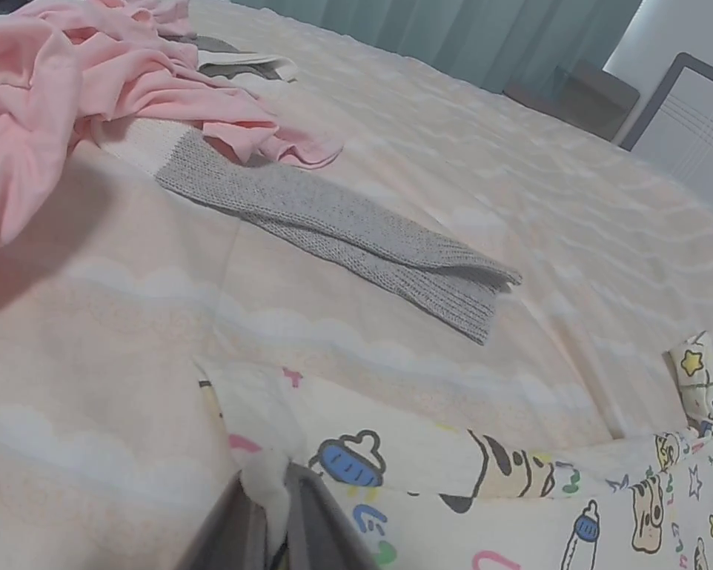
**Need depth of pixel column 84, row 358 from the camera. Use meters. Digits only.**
0.117

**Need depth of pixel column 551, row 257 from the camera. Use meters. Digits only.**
0.338

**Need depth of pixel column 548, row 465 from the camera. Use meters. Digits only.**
0.154

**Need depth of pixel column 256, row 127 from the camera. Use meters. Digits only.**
0.221

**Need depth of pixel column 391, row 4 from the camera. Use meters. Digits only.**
1.084

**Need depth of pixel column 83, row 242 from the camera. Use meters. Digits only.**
0.149

